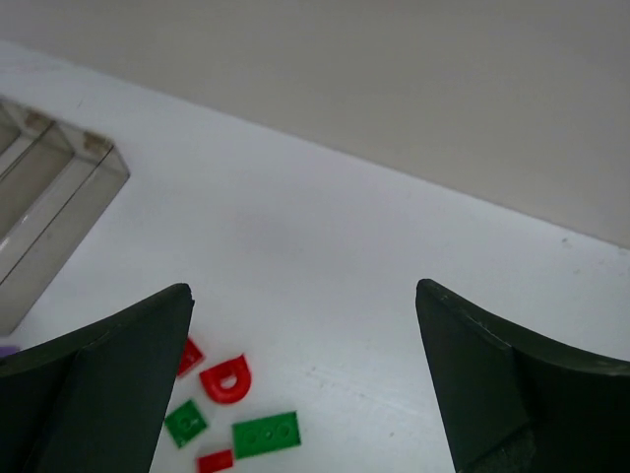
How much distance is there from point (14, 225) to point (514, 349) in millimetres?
535

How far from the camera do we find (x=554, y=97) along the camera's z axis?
366mm

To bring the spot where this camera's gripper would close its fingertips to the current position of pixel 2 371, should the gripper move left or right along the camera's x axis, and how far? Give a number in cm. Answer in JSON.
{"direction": "left", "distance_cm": 5.2}

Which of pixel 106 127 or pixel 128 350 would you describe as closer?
pixel 128 350

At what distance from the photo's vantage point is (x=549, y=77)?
35.1 cm

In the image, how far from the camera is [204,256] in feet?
1.483

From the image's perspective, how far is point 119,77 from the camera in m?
0.558

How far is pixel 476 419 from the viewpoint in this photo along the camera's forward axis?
93mm

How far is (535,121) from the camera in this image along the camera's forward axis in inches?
15.61

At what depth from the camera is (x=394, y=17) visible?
0.351 metres

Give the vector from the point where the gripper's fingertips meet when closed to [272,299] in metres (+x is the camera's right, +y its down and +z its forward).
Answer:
(-0.045, 0.048, 0.289)

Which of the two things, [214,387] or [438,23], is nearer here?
[438,23]

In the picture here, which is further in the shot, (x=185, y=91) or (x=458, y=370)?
(x=185, y=91)

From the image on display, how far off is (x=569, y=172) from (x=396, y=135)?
201 millimetres

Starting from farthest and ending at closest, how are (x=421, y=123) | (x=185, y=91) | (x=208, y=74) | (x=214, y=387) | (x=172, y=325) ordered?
1. (x=185, y=91)
2. (x=208, y=74)
3. (x=421, y=123)
4. (x=214, y=387)
5. (x=172, y=325)

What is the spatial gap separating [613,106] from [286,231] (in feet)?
1.158

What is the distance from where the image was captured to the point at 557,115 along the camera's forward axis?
0.382 m

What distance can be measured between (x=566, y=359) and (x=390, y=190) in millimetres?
461

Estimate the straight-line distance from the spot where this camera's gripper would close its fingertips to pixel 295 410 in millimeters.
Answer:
284

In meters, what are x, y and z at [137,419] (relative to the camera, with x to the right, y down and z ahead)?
(-0.048, 0.049, 0.104)

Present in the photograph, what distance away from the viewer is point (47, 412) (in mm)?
70

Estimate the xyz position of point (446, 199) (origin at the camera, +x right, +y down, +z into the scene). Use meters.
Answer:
(0.175, -0.054, 0.525)

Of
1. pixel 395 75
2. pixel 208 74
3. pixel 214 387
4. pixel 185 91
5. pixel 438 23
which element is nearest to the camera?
pixel 438 23

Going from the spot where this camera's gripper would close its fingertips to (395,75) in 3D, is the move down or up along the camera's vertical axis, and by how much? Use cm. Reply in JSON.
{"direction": "up", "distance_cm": 19.0}

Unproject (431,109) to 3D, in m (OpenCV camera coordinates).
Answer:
(0.127, -0.143, 0.427)

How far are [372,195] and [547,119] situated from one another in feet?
0.700

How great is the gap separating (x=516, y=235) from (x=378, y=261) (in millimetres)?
196
